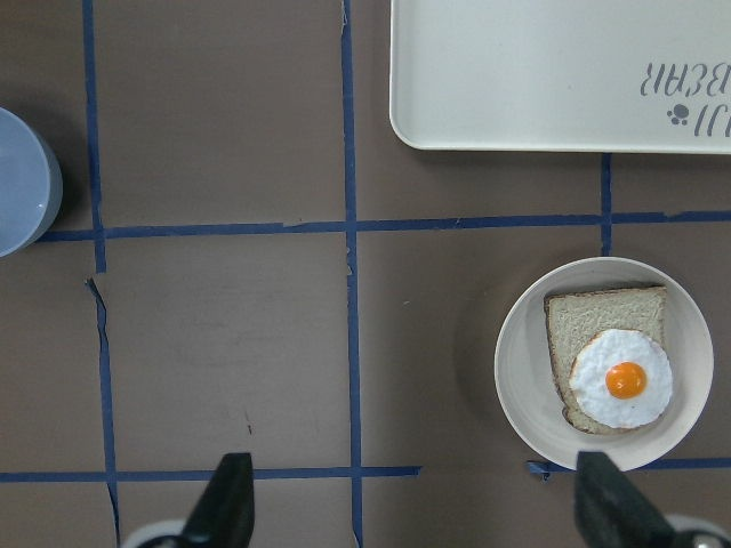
The spot at <324, 207> has a depth from the camera of 50.0 centimeters.
The spot at <562, 369> has a depth from the camera of 48.4 centimeters.
The spot at <225, 251> has a depth from the camera of 50.3 centimeters.
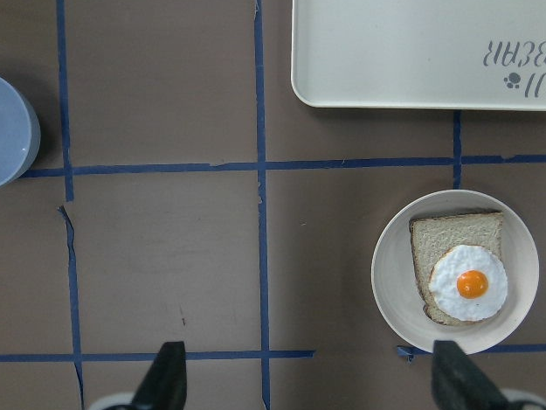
The spot at <50, 126> has a depth from the camera of 50.0 centimeters.
The spot at <86, 165> has a depth from the camera of 50.3 centimeters.
The spot at <17, 218> has a depth from the camera of 50.8 centimeters.
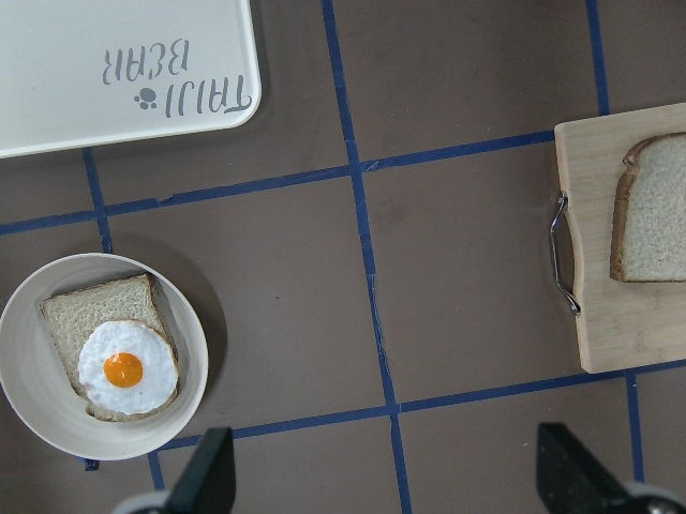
The spot at <283, 482> has a depth from the camera of 50.1 centimeters.
The spot at <47, 106> has a depth from the camera of 45.8 centimeters.
The spot at <70, 469> has a depth from the camera of 49.9 centimeters.
